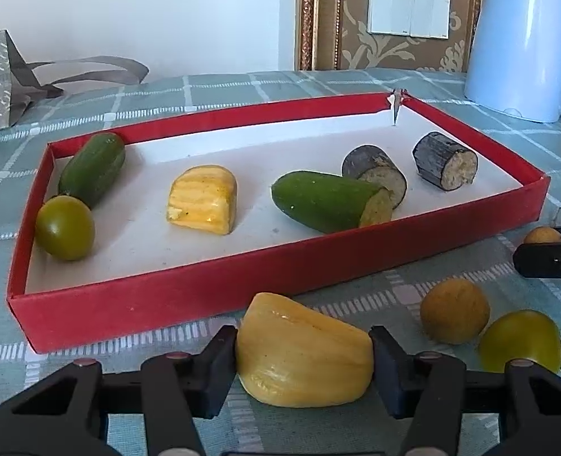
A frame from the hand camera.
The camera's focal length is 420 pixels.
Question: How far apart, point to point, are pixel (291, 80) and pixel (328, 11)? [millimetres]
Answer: 187 millimetres

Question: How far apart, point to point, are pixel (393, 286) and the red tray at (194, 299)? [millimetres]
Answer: 100 millimetres

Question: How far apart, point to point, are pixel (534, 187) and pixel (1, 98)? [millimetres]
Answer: 525 millimetres

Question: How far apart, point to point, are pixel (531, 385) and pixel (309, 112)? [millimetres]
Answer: 316 millimetres

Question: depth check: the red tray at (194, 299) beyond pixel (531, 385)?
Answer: Yes

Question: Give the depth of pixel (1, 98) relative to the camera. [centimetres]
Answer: 39.3 centimetres

